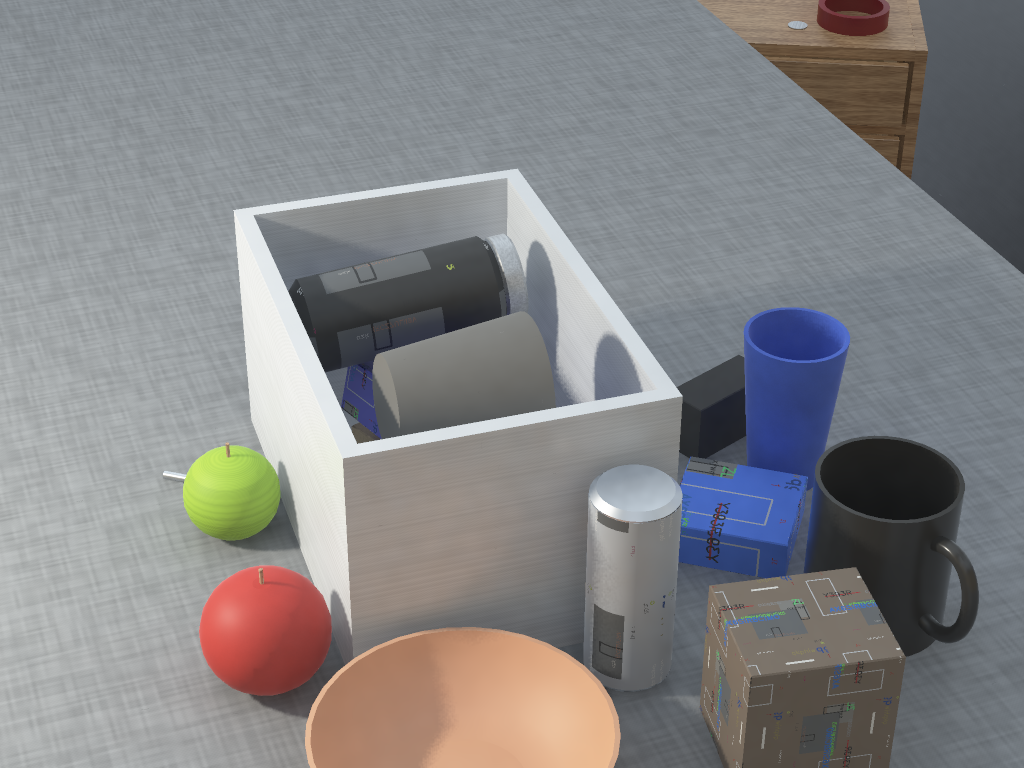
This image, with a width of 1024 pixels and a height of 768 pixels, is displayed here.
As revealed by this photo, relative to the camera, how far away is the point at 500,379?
1.106m

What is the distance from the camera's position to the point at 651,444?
3.642ft

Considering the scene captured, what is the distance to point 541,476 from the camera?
3.598 ft

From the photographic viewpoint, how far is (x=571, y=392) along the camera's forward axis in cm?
126.6

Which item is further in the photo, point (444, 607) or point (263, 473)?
point (263, 473)

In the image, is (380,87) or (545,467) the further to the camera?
(380,87)

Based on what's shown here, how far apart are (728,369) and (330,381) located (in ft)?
0.927

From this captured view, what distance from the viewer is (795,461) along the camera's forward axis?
1286 millimetres

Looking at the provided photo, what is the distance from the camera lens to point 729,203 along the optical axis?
1.656 m

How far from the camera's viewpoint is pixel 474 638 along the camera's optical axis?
1.117 metres

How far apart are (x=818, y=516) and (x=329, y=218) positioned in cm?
39.2

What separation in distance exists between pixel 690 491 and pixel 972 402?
0.268m

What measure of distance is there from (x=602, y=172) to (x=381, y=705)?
72.6cm

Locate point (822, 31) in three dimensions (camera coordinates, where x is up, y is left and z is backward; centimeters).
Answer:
(45.5, -40.1, -247.9)

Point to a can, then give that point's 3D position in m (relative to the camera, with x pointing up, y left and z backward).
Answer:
(631,576), at (-0.109, -0.068, -1.086)

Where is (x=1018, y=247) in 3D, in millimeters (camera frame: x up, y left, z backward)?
(220, -815, -3089)

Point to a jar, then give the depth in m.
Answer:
(408, 298), 1.231 m

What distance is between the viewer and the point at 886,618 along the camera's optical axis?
45.16 inches

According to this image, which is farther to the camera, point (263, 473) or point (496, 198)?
point (496, 198)
